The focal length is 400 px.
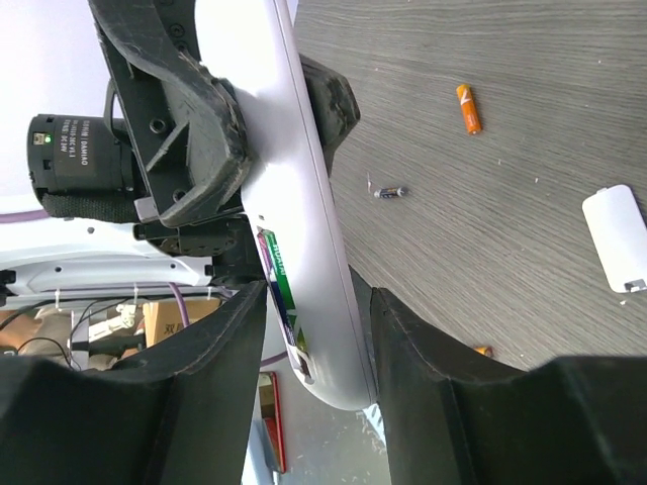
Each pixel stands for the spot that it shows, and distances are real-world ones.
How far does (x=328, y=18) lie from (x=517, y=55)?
0.323m

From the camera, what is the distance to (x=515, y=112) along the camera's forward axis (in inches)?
11.32

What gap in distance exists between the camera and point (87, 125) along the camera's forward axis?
22.3 cm

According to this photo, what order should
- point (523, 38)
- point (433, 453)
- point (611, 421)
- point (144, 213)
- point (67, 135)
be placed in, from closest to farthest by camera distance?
point (611, 421) < point (433, 453) < point (144, 213) < point (67, 135) < point (523, 38)

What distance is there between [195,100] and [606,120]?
9.63 inches

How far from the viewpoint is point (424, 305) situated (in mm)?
367

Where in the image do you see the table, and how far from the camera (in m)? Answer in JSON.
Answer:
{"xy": [526, 61], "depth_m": 0.280}

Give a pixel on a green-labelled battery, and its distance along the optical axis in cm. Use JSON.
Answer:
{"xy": [285, 293], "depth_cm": 12.4}

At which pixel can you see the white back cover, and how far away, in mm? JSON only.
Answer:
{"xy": [616, 237], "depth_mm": 226}

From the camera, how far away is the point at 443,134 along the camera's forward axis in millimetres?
348

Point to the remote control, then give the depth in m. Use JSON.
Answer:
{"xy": [293, 182], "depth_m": 0.108}

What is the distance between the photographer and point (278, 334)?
0.650 m

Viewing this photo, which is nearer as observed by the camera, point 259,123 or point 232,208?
point 259,123

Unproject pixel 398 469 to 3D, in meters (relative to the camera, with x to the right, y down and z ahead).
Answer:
(0.017, 0.054, 0.093)

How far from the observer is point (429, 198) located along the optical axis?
363 millimetres

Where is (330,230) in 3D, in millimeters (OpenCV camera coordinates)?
(1, -3, 113)

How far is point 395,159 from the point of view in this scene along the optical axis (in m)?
0.404

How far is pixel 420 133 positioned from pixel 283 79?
29.7 centimetres

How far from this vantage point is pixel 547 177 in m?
0.266

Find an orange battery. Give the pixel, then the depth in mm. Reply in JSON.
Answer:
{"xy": [466, 108], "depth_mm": 314}

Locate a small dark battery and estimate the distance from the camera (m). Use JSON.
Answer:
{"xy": [389, 192], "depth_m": 0.400}

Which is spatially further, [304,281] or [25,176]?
[25,176]

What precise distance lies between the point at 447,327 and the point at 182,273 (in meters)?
0.290
